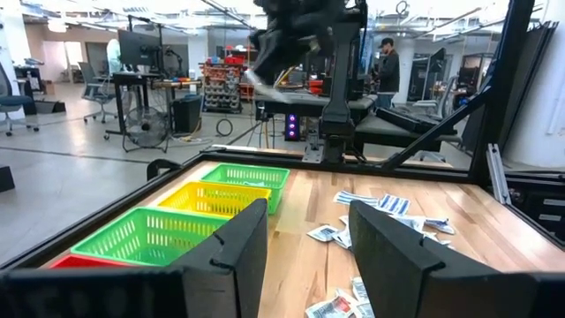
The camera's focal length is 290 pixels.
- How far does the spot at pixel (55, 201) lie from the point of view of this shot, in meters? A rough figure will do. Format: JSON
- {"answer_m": 2.19}
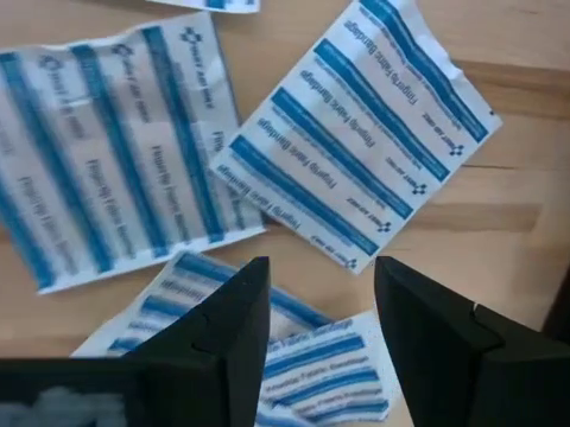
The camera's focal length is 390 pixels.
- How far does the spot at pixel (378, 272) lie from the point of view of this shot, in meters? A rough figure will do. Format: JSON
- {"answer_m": 0.10}
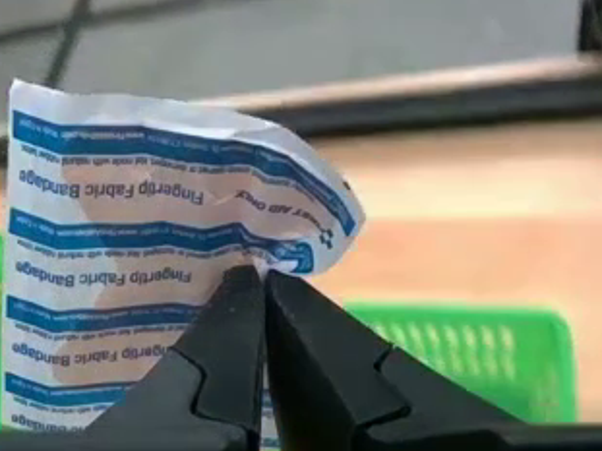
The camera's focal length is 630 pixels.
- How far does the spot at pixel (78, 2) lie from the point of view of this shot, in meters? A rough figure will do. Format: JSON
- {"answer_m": 2.15}
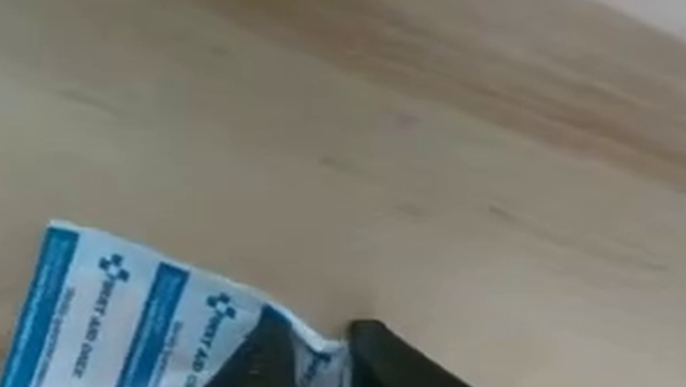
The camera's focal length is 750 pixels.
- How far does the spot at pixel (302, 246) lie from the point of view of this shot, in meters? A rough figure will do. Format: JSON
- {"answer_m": 0.09}
